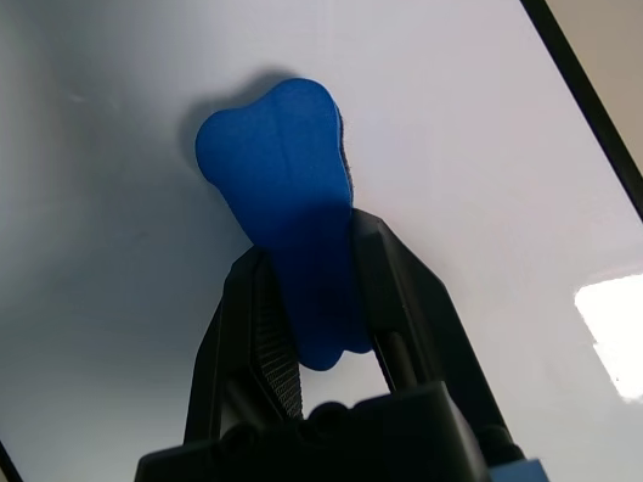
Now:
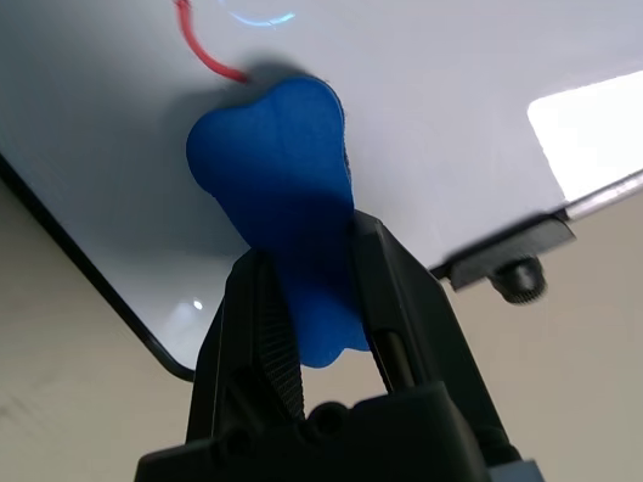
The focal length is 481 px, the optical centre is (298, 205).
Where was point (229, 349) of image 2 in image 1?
on the gripper
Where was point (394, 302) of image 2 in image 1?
on the gripper
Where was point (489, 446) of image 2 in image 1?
on the gripper
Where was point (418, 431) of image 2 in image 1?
on the gripper
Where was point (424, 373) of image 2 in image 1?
on the gripper
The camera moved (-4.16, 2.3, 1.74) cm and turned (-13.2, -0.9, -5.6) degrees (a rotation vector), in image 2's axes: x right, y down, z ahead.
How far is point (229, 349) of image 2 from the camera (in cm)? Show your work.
In image 1: it moves with the camera, so can't triangulate
Depth ≈ 9.6 cm
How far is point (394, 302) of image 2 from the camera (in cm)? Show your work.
In image 1: it moves with the camera, so can't triangulate
Depth ≈ 8.9 cm
